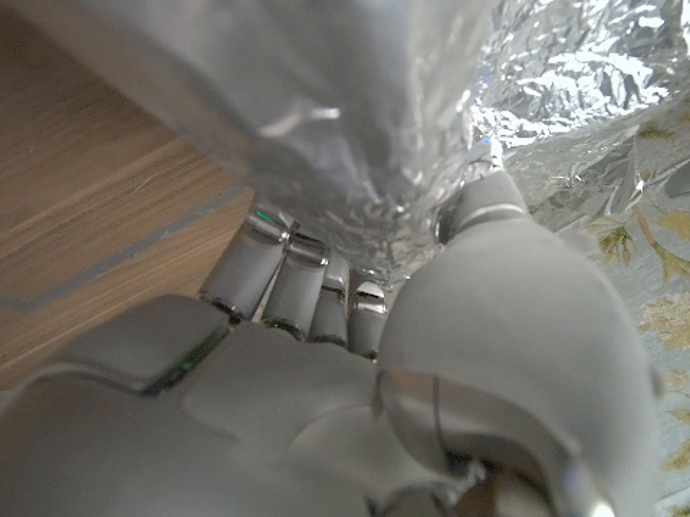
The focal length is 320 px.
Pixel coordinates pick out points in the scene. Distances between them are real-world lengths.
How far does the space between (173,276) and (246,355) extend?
1.367 feet

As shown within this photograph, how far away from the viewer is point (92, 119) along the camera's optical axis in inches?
8.65

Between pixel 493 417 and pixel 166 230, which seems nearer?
pixel 493 417

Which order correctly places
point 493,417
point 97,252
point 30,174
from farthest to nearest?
point 97,252, point 30,174, point 493,417

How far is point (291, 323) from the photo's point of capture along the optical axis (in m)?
0.106

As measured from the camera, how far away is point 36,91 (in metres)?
0.193

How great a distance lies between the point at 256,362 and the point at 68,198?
0.936 feet

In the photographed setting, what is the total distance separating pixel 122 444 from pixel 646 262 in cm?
59.6

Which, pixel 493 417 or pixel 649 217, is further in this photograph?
pixel 649 217

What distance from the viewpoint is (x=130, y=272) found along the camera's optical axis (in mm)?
381

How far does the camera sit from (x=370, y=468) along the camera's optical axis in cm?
5.3

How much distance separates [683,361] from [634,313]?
0.236 feet

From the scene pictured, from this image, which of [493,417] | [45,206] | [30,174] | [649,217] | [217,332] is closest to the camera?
[493,417]

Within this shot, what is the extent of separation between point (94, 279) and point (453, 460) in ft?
1.403

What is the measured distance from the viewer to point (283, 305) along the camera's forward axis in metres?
0.108

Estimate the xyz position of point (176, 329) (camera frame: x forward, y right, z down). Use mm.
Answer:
(71, -37, 14)

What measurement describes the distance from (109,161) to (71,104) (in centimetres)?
4.9

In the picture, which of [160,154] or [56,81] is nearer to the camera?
[56,81]

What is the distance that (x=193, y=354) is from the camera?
0.224 ft

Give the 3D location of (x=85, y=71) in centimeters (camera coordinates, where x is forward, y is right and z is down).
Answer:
(19.5, -14.9, -10.0)

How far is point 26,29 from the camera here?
169mm

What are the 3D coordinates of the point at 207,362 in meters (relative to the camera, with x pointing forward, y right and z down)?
(0.066, -0.028, 0.020)

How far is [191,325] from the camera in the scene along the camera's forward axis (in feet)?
0.241
